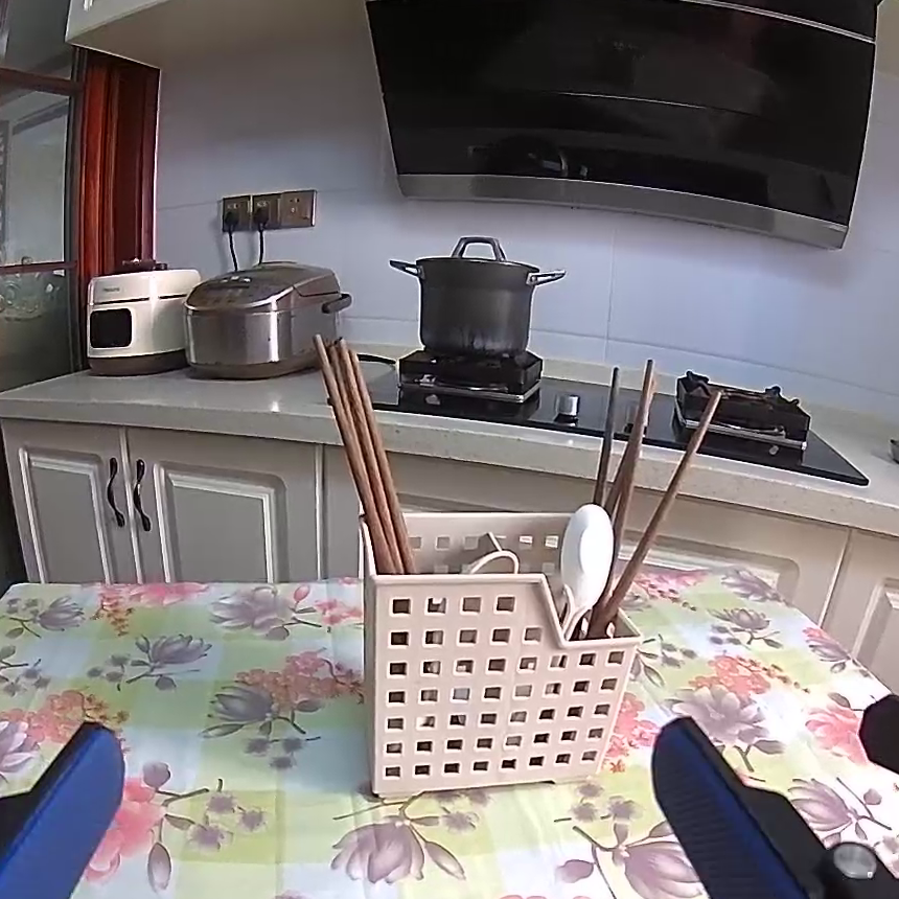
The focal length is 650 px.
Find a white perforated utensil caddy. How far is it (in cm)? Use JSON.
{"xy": [481, 692], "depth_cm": 32.7}
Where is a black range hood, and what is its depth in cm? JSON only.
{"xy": [602, 50], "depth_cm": 80.8}
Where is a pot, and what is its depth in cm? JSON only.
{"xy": [475, 301], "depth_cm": 95.8}
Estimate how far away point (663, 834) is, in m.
0.325
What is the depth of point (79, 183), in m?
1.326
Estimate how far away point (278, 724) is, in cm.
41.7
